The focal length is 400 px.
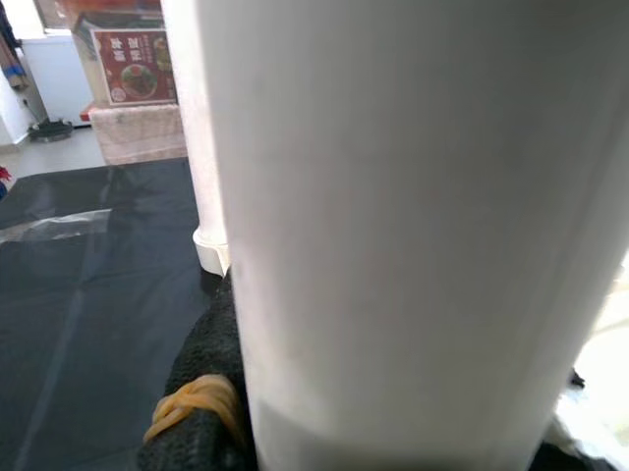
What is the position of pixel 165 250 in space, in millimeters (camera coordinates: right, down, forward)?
(-168, 20, 445)

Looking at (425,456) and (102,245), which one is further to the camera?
(102,245)

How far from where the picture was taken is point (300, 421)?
69 mm

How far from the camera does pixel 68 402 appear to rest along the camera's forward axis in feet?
0.926

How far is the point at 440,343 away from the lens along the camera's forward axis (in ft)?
0.197

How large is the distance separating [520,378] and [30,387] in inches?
13.68

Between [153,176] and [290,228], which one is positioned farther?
[153,176]

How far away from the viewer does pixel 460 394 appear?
0.064 meters

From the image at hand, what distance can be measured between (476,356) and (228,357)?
0.044m

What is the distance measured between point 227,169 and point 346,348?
34 millimetres

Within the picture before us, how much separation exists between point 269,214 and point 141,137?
118.1 centimetres

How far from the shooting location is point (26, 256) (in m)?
0.443

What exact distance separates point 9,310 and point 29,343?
6.2 cm

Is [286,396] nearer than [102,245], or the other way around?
[286,396]

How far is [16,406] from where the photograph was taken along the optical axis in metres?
0.281

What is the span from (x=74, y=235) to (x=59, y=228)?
0.032 metres

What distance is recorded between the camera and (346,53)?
49 mm

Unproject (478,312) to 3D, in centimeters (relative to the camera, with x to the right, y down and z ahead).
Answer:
(2.4, 1.2, 5.8)

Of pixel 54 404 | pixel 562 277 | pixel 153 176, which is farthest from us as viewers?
pixel 153 176

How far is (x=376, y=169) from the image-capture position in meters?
0.053

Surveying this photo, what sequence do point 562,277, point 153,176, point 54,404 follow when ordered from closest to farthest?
point 562,277 → point 54,404 → point 153,176

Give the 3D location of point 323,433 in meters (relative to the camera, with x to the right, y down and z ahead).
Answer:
(0.001, 0.035, 0.069)

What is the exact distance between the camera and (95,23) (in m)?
0.991
